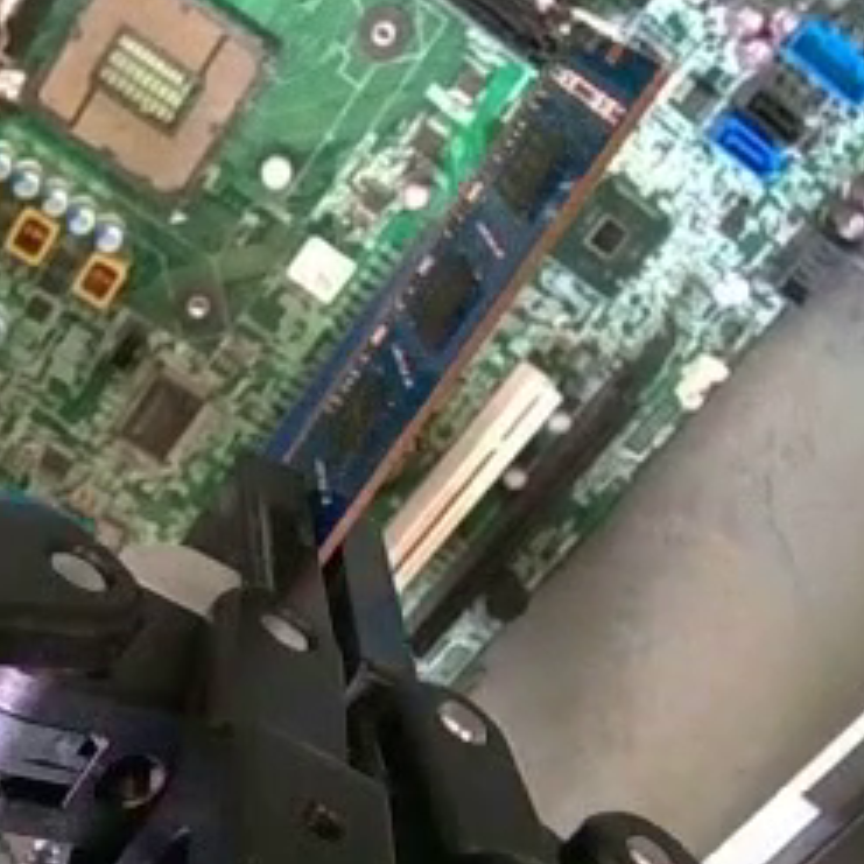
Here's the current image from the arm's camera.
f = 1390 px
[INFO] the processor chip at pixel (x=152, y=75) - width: 4.0 centimeters
